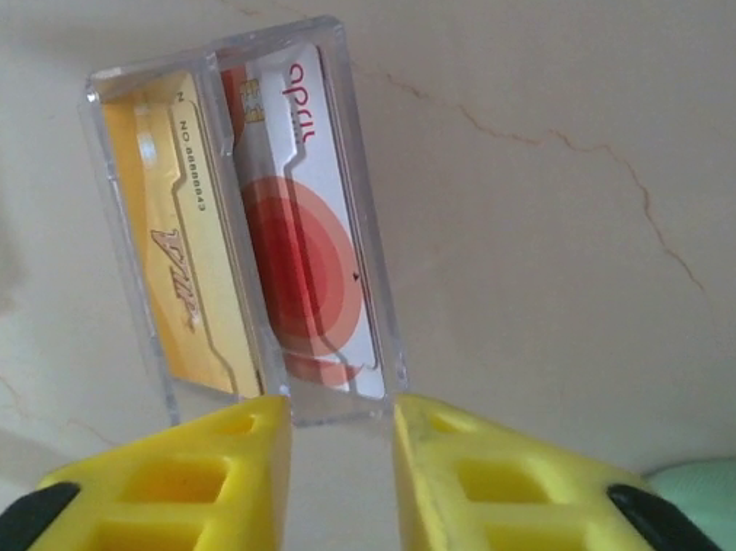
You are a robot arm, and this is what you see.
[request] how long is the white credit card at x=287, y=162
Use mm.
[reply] about 90 millimetres
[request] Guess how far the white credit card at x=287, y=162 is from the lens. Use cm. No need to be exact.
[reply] about 15 centimetres
